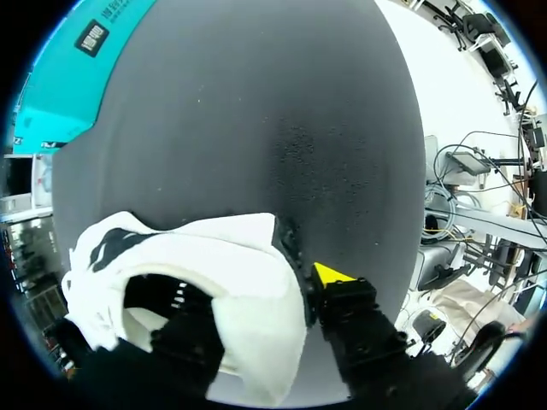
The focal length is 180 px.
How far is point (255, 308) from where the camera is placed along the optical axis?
0.198 feet

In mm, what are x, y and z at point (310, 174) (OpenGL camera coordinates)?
(26, 21, -139)

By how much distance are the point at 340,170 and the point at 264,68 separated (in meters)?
0.114

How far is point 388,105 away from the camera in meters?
0.132

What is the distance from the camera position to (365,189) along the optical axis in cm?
14.0

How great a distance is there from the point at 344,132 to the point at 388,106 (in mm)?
62

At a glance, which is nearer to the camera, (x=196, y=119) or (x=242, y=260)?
(x=242, y=260)

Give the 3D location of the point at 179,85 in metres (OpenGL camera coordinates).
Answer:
(-0.097, 0.114, -0.132)

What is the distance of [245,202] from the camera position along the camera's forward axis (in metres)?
0.142

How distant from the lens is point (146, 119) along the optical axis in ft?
0.442

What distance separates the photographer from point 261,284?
68mm

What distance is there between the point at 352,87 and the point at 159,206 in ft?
0.691

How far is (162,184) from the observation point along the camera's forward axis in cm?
14.1

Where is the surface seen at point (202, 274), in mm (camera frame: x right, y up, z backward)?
(-31, -30, -65)

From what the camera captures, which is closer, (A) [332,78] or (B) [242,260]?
(B) [242,260]

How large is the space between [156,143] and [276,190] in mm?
123

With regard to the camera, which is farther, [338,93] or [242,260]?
[338,93]

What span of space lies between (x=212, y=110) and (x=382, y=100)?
0.158 m

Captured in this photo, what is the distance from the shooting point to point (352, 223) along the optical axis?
14.3cm

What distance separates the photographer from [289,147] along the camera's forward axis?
0.137 metres

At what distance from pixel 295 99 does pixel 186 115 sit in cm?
9.7
